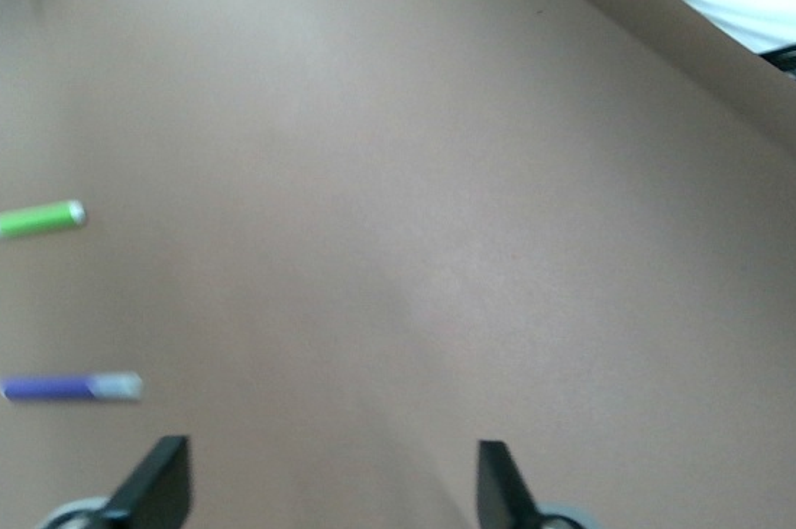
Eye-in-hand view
Query: Determine how far the end effector tips are from the marker @ column 90, row 386. Reply in plain English.
Result: 323mm away.
